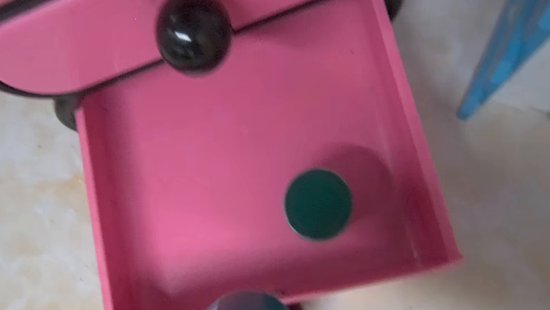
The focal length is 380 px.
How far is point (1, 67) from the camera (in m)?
0.159
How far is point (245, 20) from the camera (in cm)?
17.4
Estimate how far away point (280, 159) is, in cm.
22.2
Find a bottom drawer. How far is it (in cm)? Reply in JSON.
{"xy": [195, 149], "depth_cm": 23.5}
